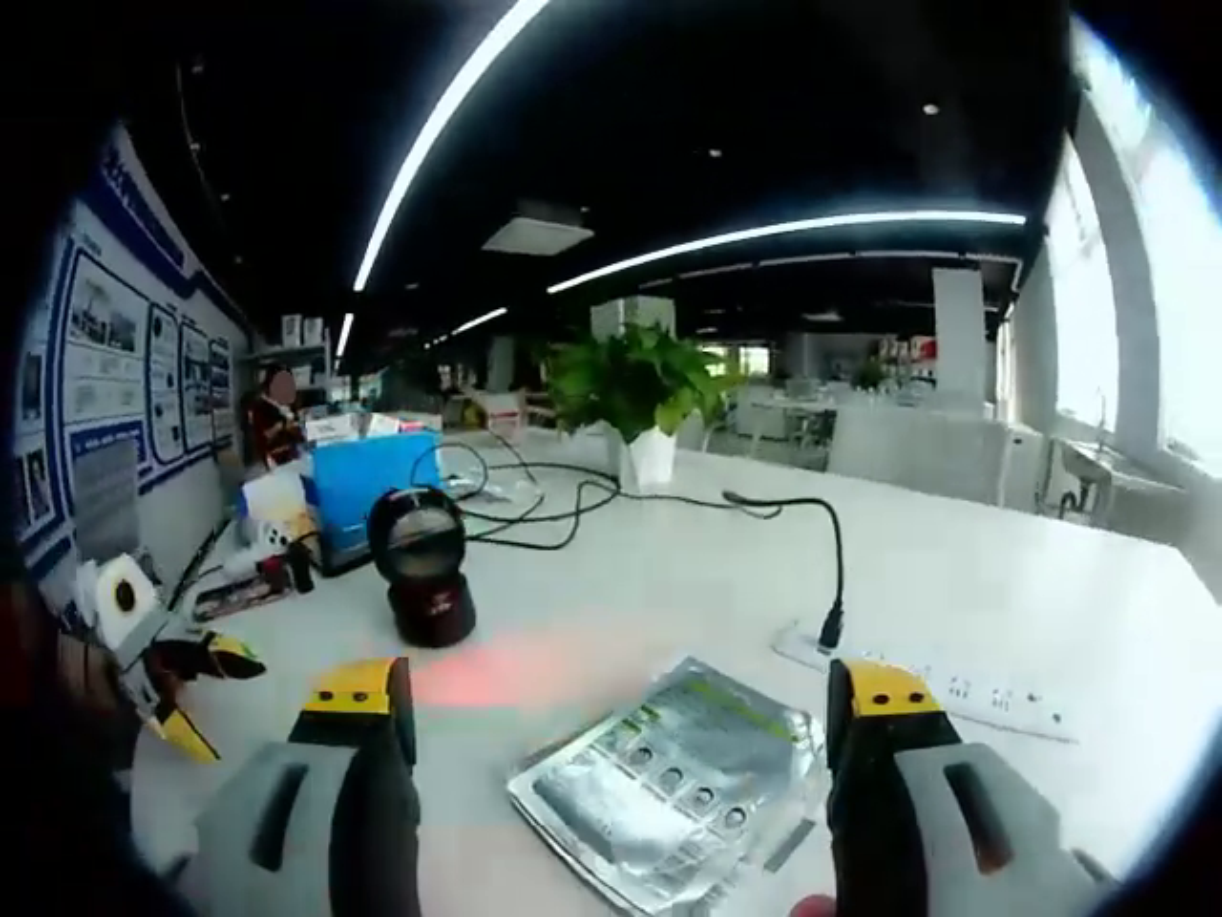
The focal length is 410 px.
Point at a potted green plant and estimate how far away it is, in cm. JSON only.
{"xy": [634, 392], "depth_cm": 70.0}
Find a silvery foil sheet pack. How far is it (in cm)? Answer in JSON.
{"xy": [667, 805], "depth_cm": 15.5}
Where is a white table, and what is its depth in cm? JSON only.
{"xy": [631, 612], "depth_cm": 36.7}
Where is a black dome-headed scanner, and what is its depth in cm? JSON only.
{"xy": [428, 587], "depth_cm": 30.0}
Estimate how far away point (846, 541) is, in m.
0.492
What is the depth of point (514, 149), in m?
2.217
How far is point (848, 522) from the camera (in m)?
0.554
